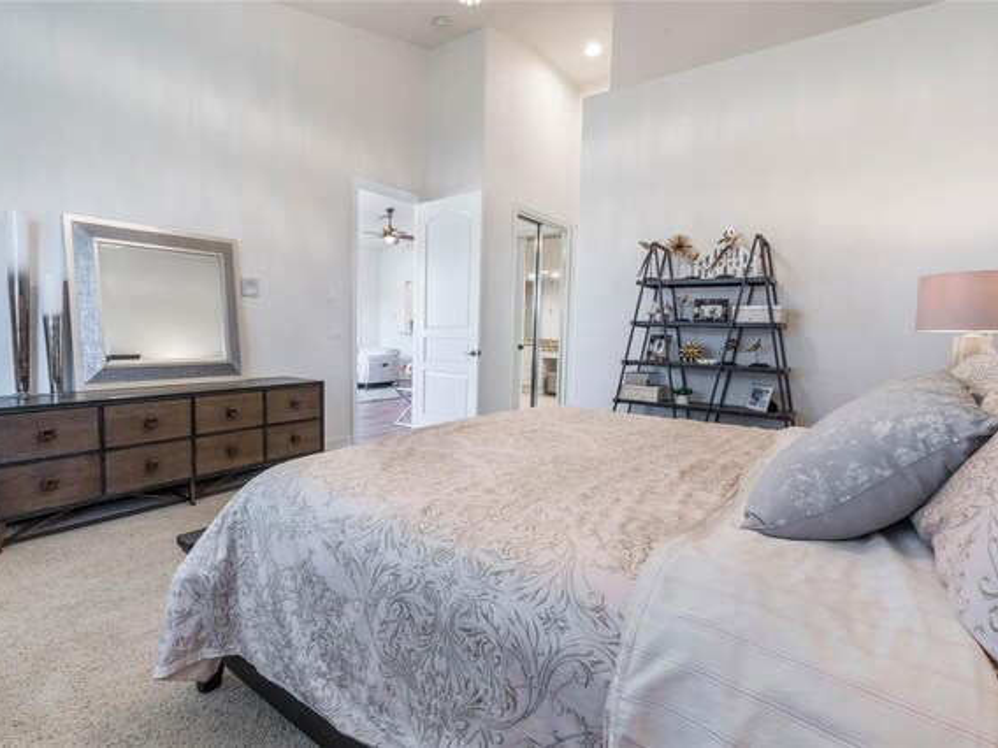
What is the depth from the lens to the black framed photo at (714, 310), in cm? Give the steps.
Edge pixels: (693, 309), (730, 310)
Physical size parallel to the image plane ≈ 24.1 cm
Size in the image = √((730 − 693)² + (310 − 309)²) = 37 px
Focal length ≈ 530 px
Depth = focal length × physical size ÷ size in the image = 530 × 24.1 ÷ 37 = 345.2 cm
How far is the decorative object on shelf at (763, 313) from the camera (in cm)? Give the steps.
Edge pixels: (737, 315), (786, 314)
Physical size parallel to the image plane ≈ 30.4 cm
Size in the image = √((786 − 737)² + (315 − 314)²) = 49 px
Depth = focal length × physical size ÷ size in the image = 530 × 30.4 ÷ 49 = 328.8 cm
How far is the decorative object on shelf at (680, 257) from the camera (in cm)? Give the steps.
Edge pixels: (677, 233), (690, 275)
Physical size parallel to the image plane ≈ 30.3 cm
Size in the image = √((690 − 677)² + (275 − 233)²) = 44 px
Depth = focal length × physical size ÷ size in the image = 530 × 30.3 ÷ 44 = 365.0 cm
